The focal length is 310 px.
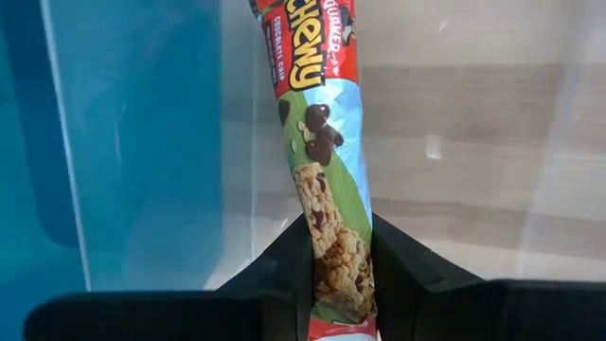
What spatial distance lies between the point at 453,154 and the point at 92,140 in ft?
0.550

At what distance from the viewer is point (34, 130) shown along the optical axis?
15.5 cm

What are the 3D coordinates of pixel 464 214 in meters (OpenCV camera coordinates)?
(0.065, 0.018, 0.127)

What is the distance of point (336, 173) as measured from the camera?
0.251 ft

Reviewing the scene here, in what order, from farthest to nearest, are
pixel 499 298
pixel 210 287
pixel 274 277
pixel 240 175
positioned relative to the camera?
pixel 210 287 → pixel 240 175 → pixel 274 277 → pixel 499 298

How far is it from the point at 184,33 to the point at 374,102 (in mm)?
85

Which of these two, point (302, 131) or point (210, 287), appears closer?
point (302, 131)

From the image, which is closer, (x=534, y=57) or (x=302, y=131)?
(x=302, y=131)

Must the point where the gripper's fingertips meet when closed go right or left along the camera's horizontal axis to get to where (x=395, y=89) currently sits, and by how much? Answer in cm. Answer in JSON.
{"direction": "right", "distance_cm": 2.3}

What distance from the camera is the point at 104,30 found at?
0.445 ft

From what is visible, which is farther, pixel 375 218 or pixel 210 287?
pixel 210 287

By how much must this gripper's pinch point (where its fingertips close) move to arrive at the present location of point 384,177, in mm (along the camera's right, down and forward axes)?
(22, -16, 20)

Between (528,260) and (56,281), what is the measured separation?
0.795 feet

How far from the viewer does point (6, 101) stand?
5.87 inches

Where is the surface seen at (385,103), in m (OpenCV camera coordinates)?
(0.031, -0.027, 0.122)

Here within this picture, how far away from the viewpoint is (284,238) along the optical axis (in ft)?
0.268

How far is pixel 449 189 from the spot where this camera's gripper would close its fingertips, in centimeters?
5.1

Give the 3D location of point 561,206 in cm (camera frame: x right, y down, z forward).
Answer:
(9.9, 1.4, 11.9)

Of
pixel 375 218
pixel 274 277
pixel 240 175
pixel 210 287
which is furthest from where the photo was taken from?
pixel 210 287

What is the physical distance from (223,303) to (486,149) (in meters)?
0.118

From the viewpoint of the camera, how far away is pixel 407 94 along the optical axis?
0.392 ft

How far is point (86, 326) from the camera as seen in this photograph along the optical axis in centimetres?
3.6

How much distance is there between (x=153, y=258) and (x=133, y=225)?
2.0cm

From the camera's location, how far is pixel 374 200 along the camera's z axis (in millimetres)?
133

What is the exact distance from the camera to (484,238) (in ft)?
0.420

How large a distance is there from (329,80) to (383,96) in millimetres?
52

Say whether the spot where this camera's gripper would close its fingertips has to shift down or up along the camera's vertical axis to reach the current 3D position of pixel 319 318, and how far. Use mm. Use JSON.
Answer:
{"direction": "down", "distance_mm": 22}
